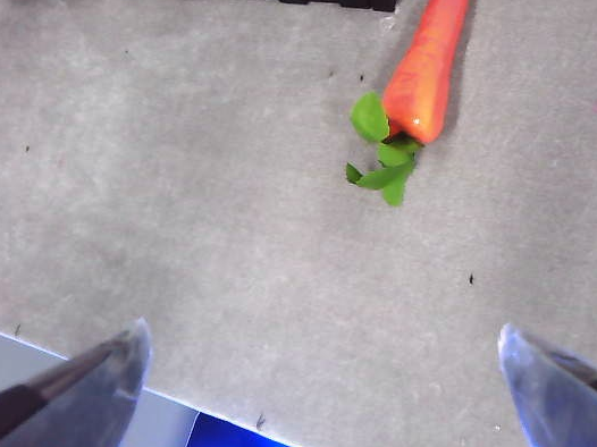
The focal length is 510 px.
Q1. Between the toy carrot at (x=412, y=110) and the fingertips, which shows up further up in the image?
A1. the toy carrot at (x=412, y=110)

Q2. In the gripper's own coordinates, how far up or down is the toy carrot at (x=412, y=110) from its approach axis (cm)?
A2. 3.3 up

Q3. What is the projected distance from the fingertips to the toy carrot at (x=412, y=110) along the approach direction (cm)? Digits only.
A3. 20.6

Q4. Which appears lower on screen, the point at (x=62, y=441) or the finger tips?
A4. the point at (x=62, y=441)

